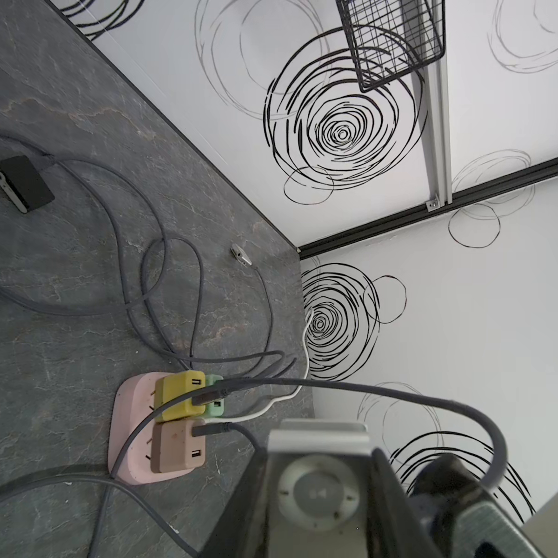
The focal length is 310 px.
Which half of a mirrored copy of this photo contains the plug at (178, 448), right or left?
right

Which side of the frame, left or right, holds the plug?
left

